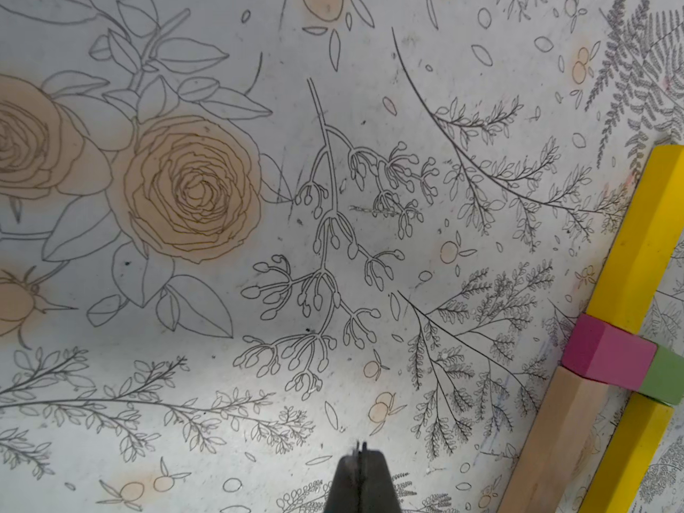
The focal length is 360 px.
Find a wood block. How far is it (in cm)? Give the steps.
Pixel: (575, 396)
Edge pixels: (524, 444), (575, 466)
Apparent span = sqrt((575 - 524)^2 + (466 - 444)^2) = 56 px
True span ≈ 3.2 cm
Distance from the camera = focal length * true span / apparent span = 360 * 3.2 / 56 = 20.6 cm
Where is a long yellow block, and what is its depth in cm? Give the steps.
Pixel: (675, 169)
Edge pixels: (622, 224), (674, 246)
Apparent span = sqrt((674 - 622)^2 + (246 - 224)^2) = 56 px
True span ≈ 3.0 cm
Distance from the camera = focal length * true span / apparent span = 360 * 3.0 / 56 = 19.3 cm
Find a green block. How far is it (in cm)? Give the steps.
Pixel: (668, 376)
Edge pixels: (657, 400), (678, 355)
Apparent span = sqrt((678 - 657)^2 + (400 - 355)^2) = 50 px
True span ≈ 3.1 cm
Distance from the camera = focal length * true span / apparent span = 360 * 3.1 / 50 = 22.3 cm
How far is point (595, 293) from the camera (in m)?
0.20
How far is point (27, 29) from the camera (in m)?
0.08
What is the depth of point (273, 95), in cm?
10.7
